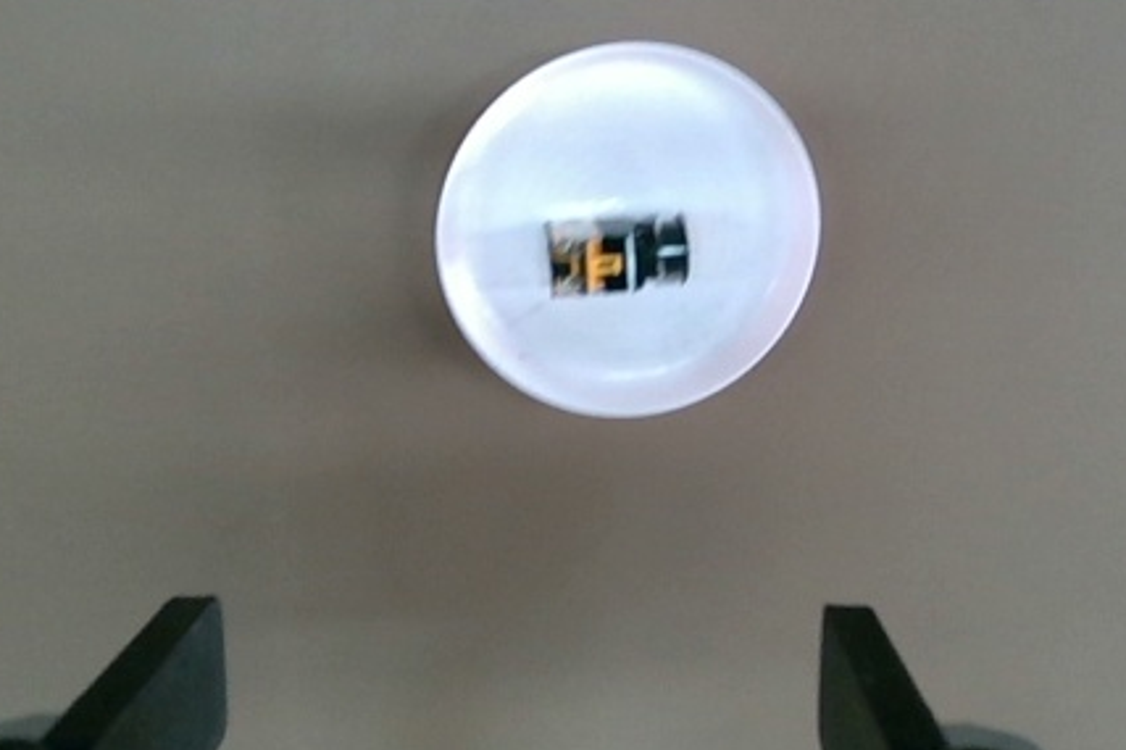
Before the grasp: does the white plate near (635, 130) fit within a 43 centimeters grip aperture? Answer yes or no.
Yes.
